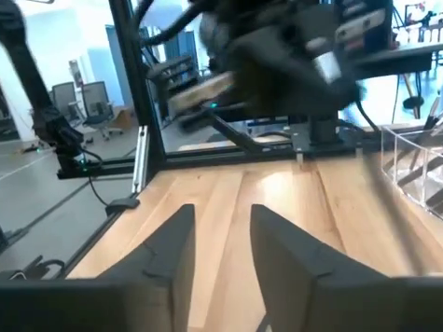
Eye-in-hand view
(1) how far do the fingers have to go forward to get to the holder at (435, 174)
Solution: about 23.9 centimeters
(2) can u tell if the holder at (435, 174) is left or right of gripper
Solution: right
